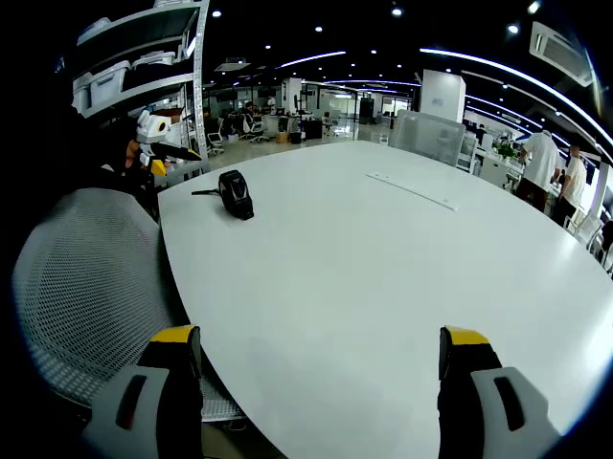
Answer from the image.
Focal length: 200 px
As far as I can tell, the tape measure at (236, 192) is 374 millimeters from the camera.
Of the spot at pixel (185, 110) and the spot at pixel (260, 111), the one in front from the camera's view is the spot at pixel (185, 110).
In this image, the depth of the spot at pixel (417, 145) is roughly 1008 millimeters.
The depth of the spot at pixel (461, 184) is 660 millimeters.
The distance from the spot at pixel (177, 164) to the tape measure at (236, 192) is 1014 millimeters.
The spot at pixel (459, 306) is at a depth of 224 millimeters.
The distance from the camera to the spot at pixel (177, 164) comes out to 1014 millimeters.
